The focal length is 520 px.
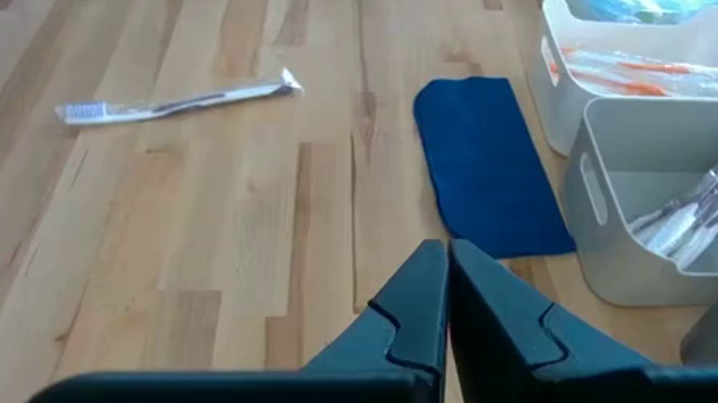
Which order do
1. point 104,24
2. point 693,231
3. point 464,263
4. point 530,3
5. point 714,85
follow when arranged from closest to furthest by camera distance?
point 464,263, point 693,231, point 714,85, point 104,24, point 530,3

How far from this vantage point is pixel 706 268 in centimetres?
37.0

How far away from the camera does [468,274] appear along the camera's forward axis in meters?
0.086

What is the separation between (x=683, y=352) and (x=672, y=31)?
31.2 cm

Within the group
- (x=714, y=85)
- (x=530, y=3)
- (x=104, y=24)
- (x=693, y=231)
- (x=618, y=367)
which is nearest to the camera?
(x=618, y=367)

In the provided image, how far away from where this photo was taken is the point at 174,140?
43.6 centimetres

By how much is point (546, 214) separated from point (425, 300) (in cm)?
35.0

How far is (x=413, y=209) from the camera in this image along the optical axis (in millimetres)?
403

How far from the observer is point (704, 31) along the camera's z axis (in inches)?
18.28

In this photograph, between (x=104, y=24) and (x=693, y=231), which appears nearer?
(x=693, y=231)

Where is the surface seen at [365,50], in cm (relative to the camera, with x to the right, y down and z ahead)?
(0.7, -15.2, 51.5)

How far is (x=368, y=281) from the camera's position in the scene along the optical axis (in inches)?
14.40

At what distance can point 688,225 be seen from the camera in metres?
0.336

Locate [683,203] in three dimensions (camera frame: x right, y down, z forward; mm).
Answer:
(231, 1, 348)

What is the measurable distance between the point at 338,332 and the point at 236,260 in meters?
0.089

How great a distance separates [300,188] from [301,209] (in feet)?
0.065

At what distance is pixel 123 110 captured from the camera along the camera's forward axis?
0.452 m

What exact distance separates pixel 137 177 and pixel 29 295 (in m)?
0.107

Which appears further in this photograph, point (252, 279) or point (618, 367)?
point (252, 279)

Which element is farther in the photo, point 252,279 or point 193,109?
point 193,109

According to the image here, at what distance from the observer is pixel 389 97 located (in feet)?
1.560

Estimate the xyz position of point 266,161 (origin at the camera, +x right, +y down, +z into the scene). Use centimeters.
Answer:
(-7.3, -3.3, 42.7)

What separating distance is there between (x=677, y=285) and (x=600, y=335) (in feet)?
1.033
